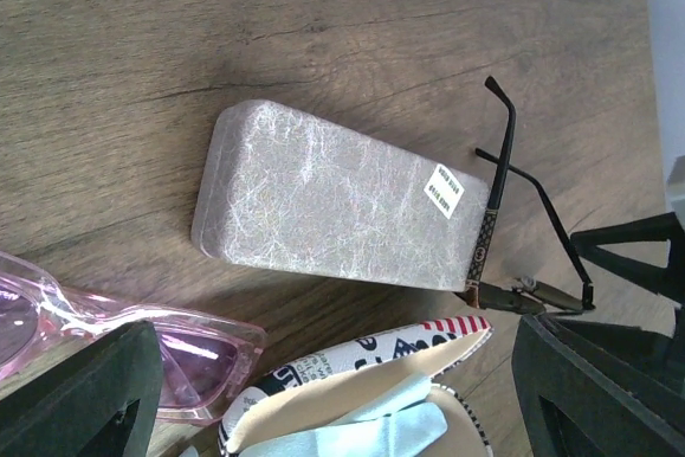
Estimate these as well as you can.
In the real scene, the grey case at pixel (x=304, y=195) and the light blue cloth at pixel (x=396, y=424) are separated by 14.6 cm, point to point.
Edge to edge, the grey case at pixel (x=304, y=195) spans 6.5 cm.
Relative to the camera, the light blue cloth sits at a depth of 25.0 cm.
